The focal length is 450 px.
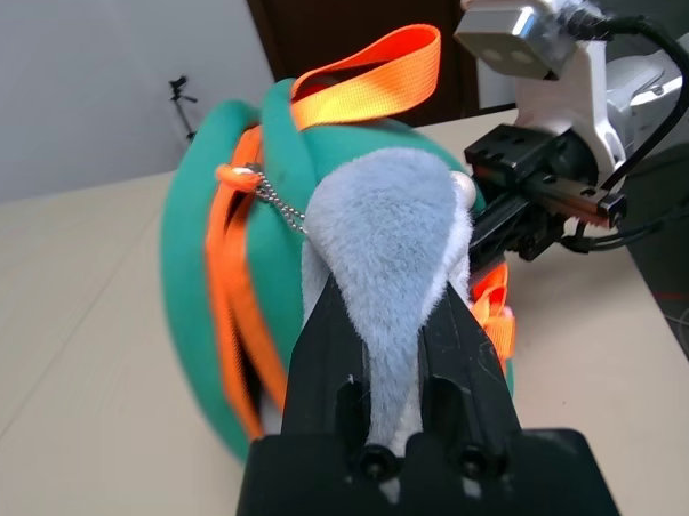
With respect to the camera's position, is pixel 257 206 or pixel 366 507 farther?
pixel 257 206

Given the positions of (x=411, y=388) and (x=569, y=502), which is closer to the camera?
(x=569, y=502)

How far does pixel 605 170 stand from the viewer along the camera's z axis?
0.255 m

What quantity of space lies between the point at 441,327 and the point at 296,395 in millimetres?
33

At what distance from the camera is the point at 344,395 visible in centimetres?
8.3

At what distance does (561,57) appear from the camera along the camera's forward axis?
220 mm

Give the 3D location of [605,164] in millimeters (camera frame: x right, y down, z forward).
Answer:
(148, -53, 252)

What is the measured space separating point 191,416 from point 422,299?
1.184ft

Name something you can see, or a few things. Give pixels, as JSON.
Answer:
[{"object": "small metal chain", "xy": [280, 202]}]

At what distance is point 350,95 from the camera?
225mm

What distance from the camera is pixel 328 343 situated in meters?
0.092

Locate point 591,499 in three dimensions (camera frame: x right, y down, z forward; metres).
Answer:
(0.030, 0.030, 0.054)

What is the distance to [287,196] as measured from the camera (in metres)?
0.191

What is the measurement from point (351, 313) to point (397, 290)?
0.038 feet

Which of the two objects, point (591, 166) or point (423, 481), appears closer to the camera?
point (423, 481)

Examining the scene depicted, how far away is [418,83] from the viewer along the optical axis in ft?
0.721

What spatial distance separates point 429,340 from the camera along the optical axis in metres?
0.090

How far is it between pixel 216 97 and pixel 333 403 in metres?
2.072
